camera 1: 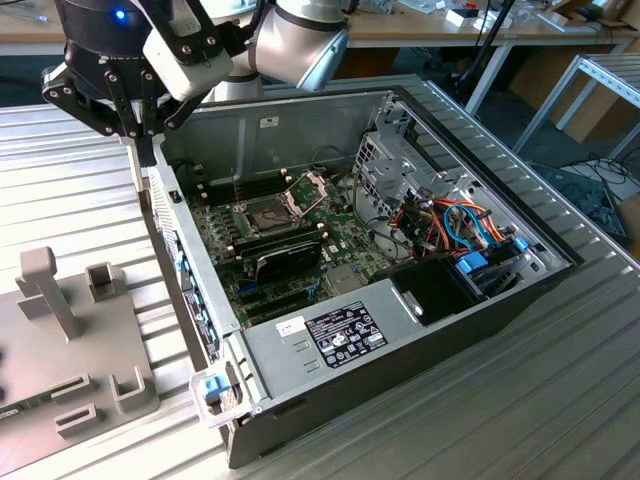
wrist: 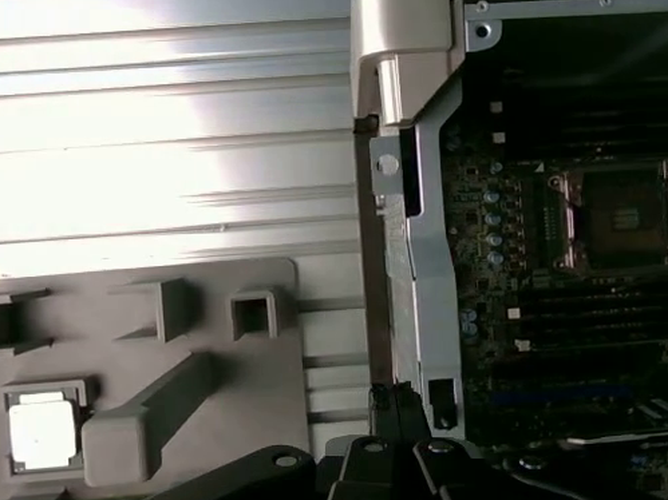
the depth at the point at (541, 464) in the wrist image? Maybe 4.2 in.
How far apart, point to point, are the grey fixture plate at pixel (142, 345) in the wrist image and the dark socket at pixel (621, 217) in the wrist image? Roughly 13.4 in.
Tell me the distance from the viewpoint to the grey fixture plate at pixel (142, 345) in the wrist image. The grey fixture plate at pixel (142, 345) in the wrist image sits about 14.8 in away.
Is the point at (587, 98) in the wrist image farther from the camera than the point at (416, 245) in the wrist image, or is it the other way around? Probably the point at (587, 98) in the wrist image.
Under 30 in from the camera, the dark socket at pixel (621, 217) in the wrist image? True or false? true
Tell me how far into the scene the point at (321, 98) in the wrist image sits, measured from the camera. It's about 14.6 in away.
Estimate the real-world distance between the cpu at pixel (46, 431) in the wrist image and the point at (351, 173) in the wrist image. Around 10.5 in, point to point.
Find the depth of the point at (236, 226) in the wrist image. 14.8 in from the camera.
